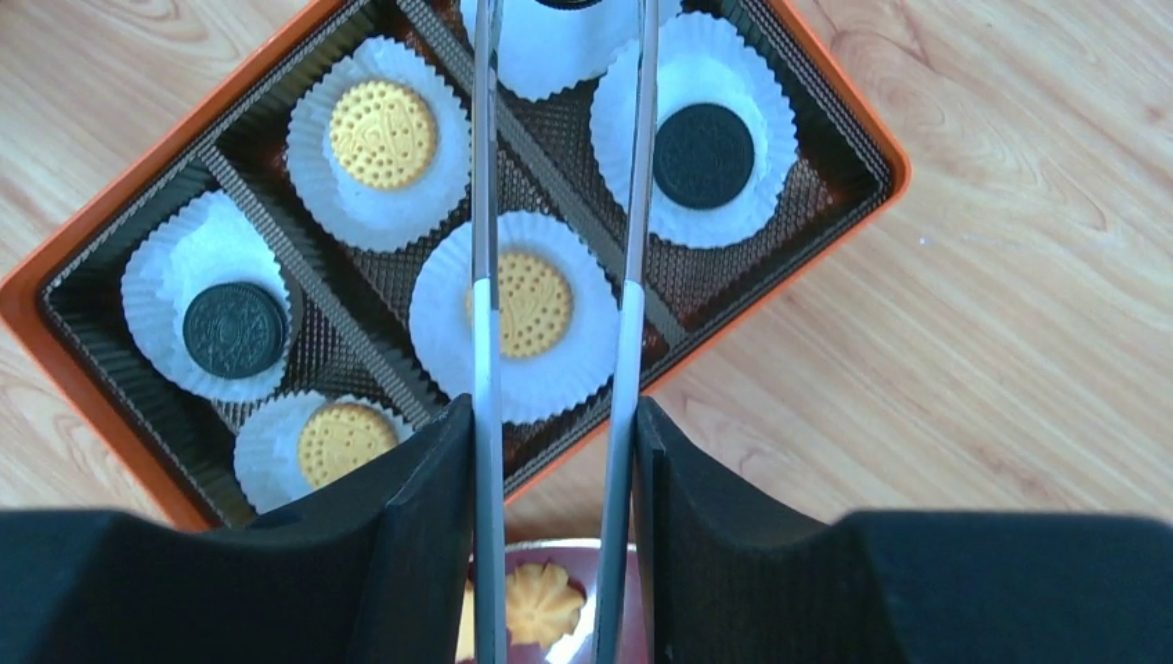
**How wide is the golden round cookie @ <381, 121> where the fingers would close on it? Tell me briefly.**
Just about 1.9 inches.

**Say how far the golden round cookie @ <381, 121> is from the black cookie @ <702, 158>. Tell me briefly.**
The distance is about 5.7 inches.

